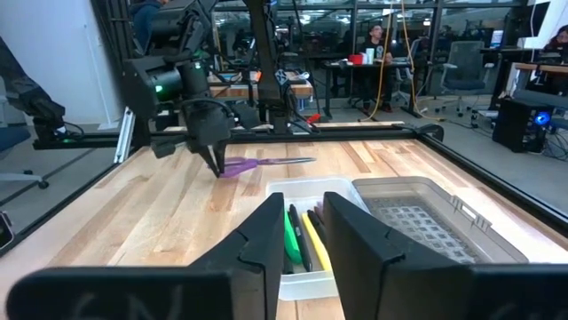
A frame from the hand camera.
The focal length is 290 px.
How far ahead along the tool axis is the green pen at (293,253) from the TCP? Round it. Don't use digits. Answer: Seven inches
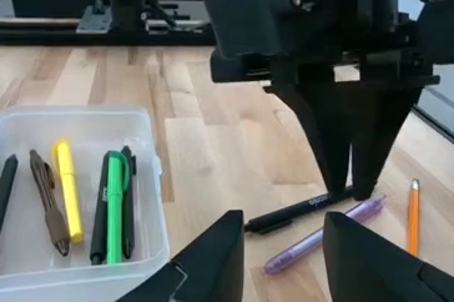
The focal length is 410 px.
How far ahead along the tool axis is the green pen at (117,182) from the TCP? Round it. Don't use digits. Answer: Eight inches
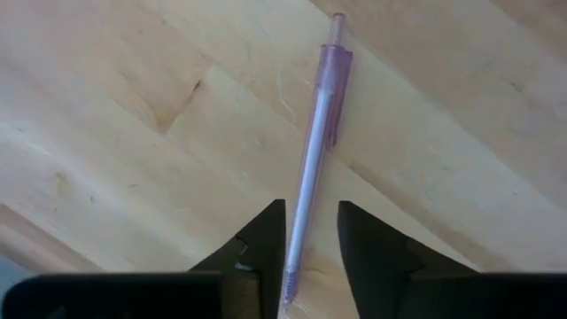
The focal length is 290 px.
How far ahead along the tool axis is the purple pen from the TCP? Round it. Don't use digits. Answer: Two inches
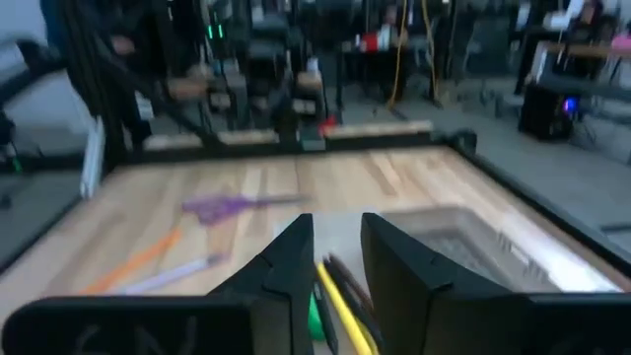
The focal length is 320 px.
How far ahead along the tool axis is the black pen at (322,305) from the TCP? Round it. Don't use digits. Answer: Six inches
